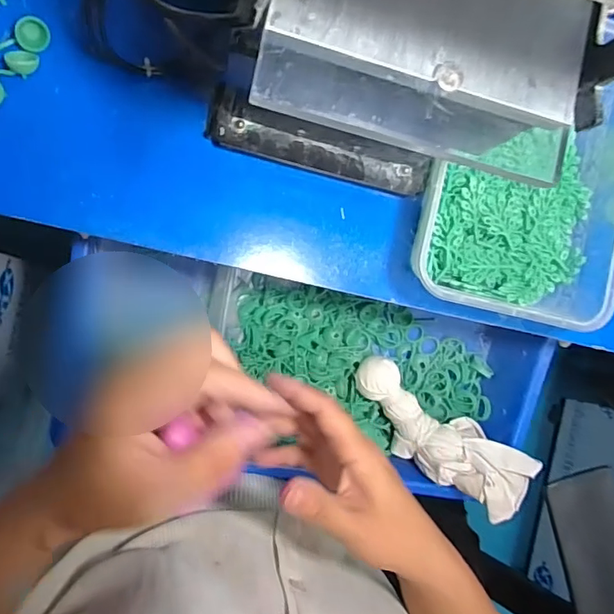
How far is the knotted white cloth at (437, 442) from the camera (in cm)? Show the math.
Endpoints: (354, 381), (525, 496)
Real size ≈ 19.4 cm
Size in the image = √((525 − 354)² + (496 − 381)²) = 206 px
Focal length ≈ 500 px
Distance = focal length × real size / size in the image = 500 × 19.4 / 206 = 47.1 cm
